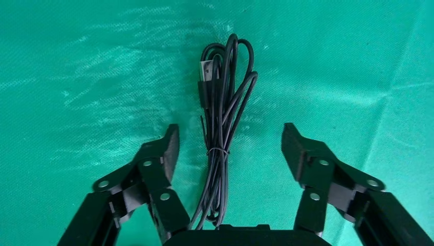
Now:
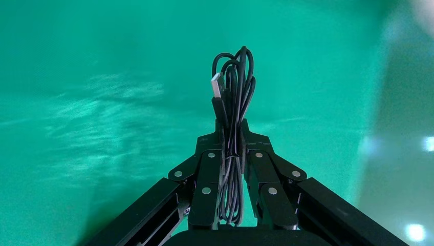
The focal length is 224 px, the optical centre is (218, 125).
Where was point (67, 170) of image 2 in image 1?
[99, 156]
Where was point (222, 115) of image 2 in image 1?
moved
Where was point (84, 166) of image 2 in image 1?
[123, 151]
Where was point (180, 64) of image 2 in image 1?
out of view
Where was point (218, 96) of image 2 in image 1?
moved
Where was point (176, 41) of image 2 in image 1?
out of view
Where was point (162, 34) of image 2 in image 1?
out of view
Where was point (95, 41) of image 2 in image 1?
out of view
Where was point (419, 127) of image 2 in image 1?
out of view
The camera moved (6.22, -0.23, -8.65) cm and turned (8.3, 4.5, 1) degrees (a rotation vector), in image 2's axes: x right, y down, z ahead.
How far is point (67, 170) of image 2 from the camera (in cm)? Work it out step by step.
Match in image 1: (99, 156)
Lens distortion: small
Corrected for the turn = (99, 156) rotated by (-8.3, -4.5, -1) degrees = (72, 195)
Parallax in y = 195 − 170 = 25 px
Pixels from centre = 195 − 125 = 70 px
Depth = (focal length × move down − pixels from centre × move ahead) ÷ parallax = (224 × (-0.23) − 70 × (-8.65)) ÷ 25 = (-51.52 − (-605.5)) ÷ 25 = 553.98 ÷ 25 = 22.2 cm
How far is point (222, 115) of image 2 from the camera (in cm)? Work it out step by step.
Match in image 1: it moved, so can't triangulate
Depth ≈ 14.0 cm
